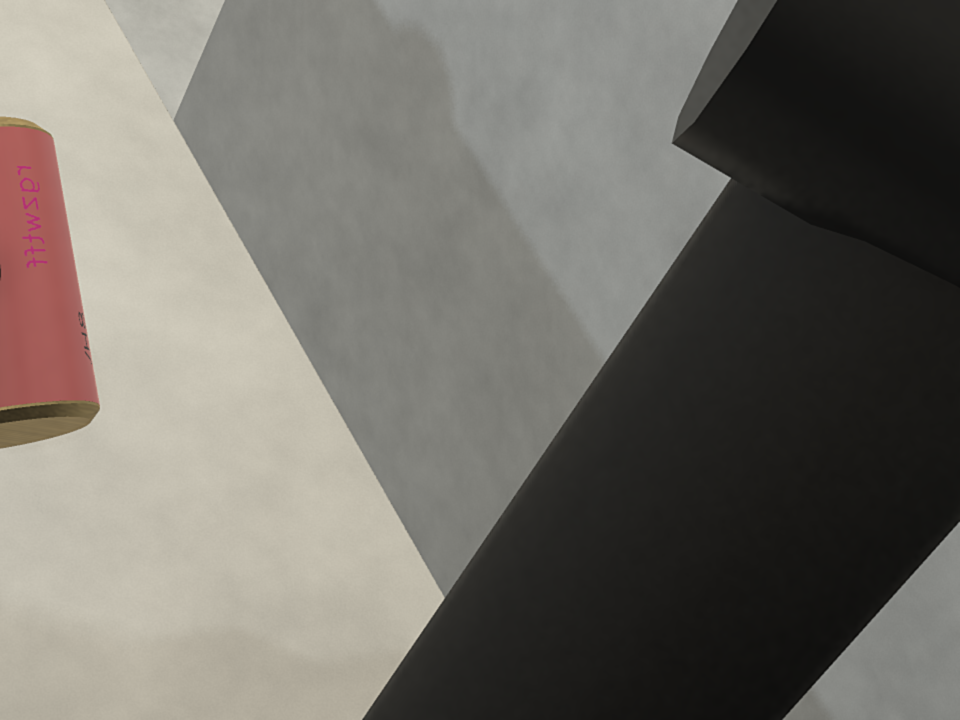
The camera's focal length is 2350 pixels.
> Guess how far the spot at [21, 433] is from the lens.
around 84.7 cm
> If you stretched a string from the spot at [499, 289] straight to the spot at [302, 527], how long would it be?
around 55.2 cm
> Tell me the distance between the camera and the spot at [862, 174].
around 40.9 cm
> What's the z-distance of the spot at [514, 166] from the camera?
around 155.3 cm
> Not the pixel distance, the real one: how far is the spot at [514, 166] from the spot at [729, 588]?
around 108.0 cm
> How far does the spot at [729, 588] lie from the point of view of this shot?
around 48.8 cm
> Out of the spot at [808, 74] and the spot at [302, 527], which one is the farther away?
the spot at [302, 527]
